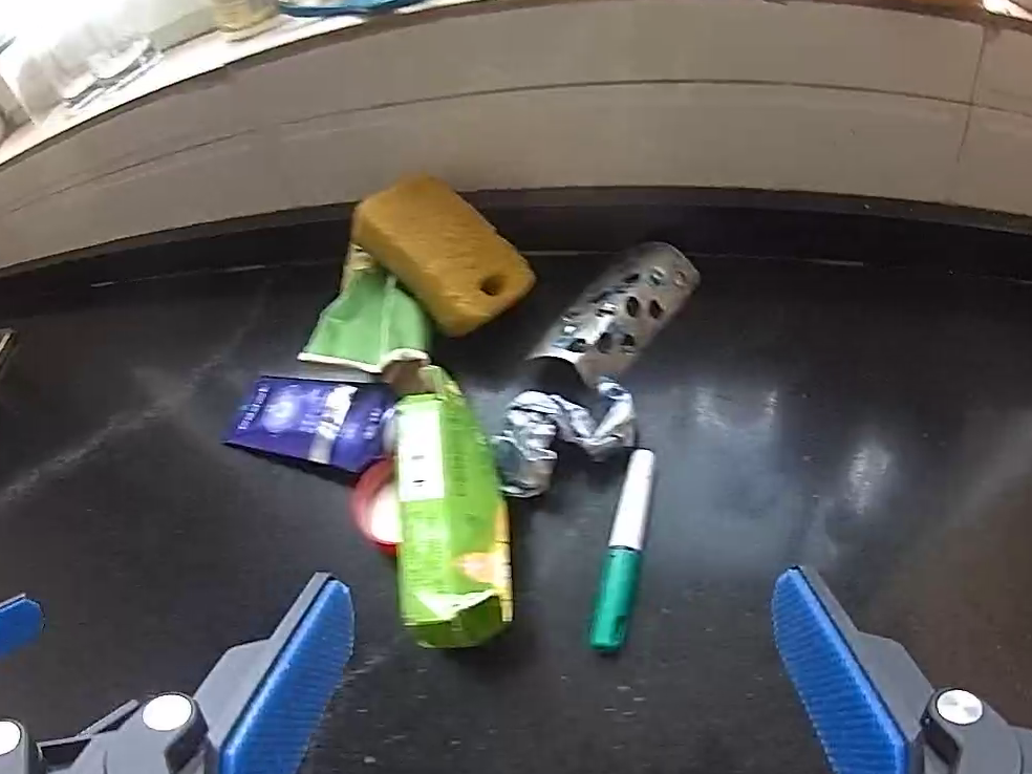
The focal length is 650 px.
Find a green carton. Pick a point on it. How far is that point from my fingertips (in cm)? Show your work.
Where the fingertips would meet: at (569, 592), depth ≈ 12.9 cm
Green carton: at (453, 514), depth ≈ 25.5 cm
Forward = object depth − fingertip depth = 25.5 − 12.9 = 12.6 cm
Right of the fingertips ≈ -4.6 cm
Down from the fingertips ≈ 0.4 cm
Total distance = √(forward² + right² + down²) = √(12.6² + (-4.6)² + 0.4²) = 13.4 cm
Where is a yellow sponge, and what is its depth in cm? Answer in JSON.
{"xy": [412, 226], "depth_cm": 35.2}
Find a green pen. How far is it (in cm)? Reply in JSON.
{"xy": [616, 595], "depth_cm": 27.3}
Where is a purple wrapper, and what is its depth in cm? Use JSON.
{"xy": [301, 420], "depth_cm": 35.5}
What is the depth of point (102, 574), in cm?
33.6
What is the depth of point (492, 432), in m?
0.346
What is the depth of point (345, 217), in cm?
42.1
